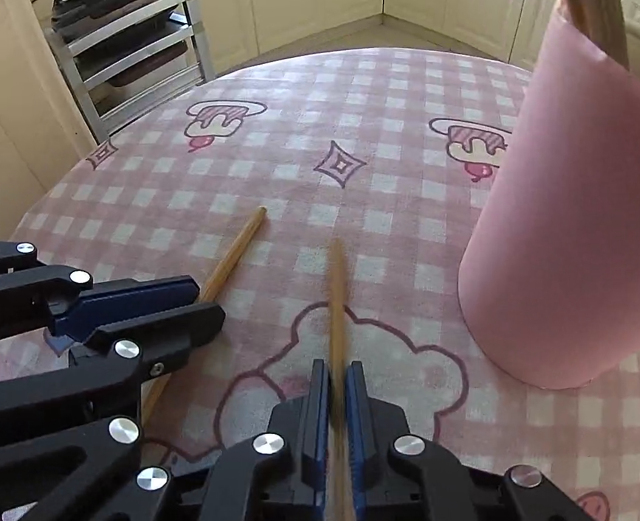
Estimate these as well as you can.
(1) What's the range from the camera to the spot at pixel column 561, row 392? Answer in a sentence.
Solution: The spot at pixel column 561, row 392 is at a depth of 4.4 in.
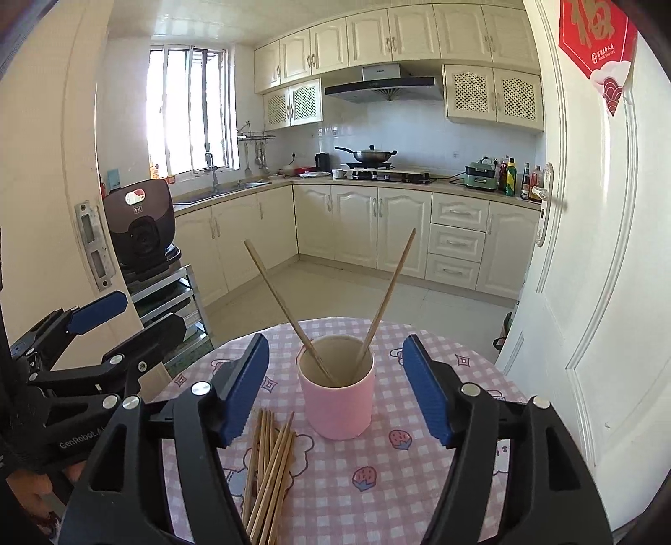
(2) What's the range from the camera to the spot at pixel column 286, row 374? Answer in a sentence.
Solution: The spot at pixel column 286, row 374 is at a depth of 14.3 in.
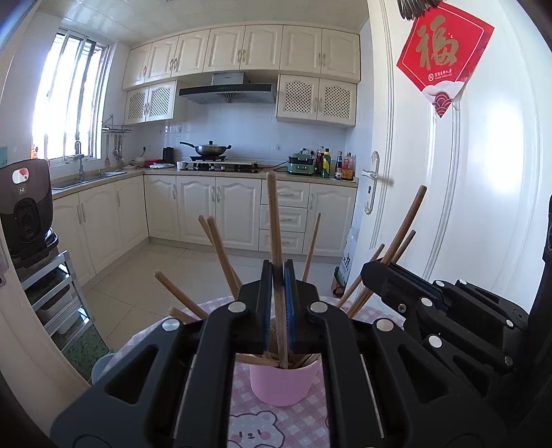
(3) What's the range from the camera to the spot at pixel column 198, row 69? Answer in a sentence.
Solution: The spot at pixel column 198, row 69 is at a depth of 63.1 in.
